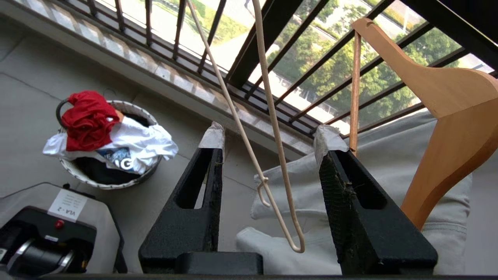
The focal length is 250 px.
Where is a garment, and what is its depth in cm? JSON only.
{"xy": [87, 118], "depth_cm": 90.7}
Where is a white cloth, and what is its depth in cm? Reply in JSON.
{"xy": [144, 141], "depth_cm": 100.4}
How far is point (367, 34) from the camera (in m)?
0.329
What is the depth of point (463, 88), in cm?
19.4
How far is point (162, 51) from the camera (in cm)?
114.8
